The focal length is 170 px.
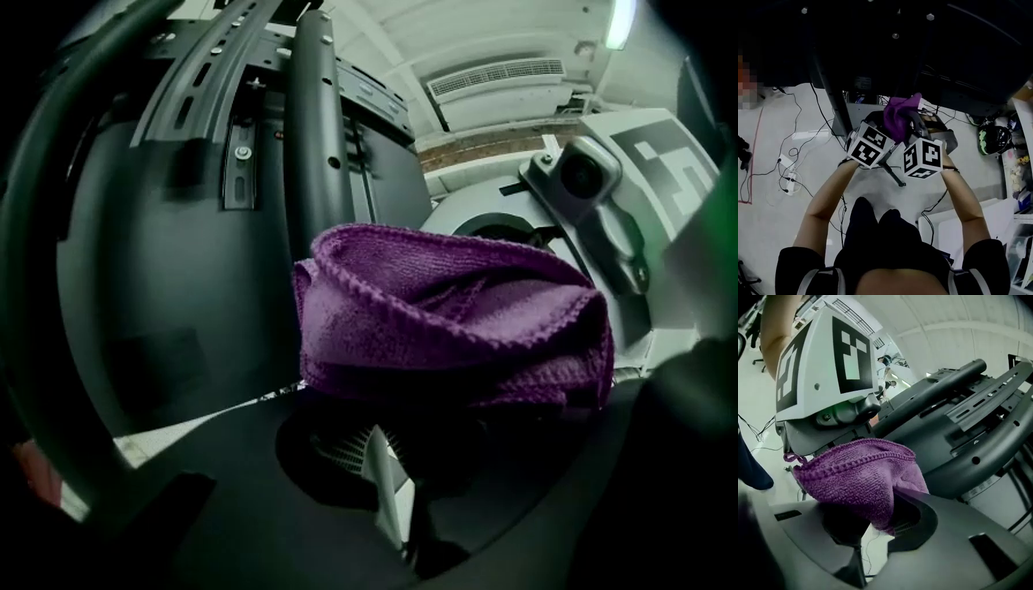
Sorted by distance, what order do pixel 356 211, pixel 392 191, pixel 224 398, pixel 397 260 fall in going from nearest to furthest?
pixel 397 260 < pixel 224 398 < pixel 356 211 < pixel 392 191

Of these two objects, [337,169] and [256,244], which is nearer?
[337,169]

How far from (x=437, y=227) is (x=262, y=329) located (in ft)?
0.531

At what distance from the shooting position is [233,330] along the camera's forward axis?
0.413 feet

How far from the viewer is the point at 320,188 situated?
0.115 m

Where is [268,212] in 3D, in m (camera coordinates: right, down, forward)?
(-0.105, -0.077, 0.153)

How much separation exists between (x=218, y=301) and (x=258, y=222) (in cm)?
8.3

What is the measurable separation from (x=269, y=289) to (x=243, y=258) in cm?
3.8

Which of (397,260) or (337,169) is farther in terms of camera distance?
(337,169)

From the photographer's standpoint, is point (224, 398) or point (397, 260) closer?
point (397, 260)

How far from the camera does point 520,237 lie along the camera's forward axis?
7.0cm

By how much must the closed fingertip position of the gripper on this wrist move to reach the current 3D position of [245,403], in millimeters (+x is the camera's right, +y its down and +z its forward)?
(-125, 54, 14)

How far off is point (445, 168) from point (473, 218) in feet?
5.384

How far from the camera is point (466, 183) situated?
1497 mm

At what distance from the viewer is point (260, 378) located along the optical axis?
0.443 ft

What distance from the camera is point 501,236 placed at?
7.5 cm

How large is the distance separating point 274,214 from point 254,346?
0.130 m

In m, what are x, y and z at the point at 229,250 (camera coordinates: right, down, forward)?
(-0.128, -0.034, 0.128)

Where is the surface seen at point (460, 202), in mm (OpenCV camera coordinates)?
(45, -45, 78)

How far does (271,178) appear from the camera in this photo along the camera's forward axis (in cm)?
15.4

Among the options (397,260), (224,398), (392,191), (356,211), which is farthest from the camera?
(392,191)

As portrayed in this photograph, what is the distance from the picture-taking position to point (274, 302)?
0.153 meters

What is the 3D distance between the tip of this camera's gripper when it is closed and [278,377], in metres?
0.110

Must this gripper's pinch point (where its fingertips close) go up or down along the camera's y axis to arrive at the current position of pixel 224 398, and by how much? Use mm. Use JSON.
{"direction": "down", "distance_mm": 44}

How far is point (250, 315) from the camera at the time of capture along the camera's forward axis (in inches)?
5.41

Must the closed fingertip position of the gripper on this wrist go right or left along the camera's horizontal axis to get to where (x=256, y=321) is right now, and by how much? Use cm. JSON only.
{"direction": "left", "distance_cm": 11.3}

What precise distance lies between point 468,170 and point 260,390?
71.12 inches
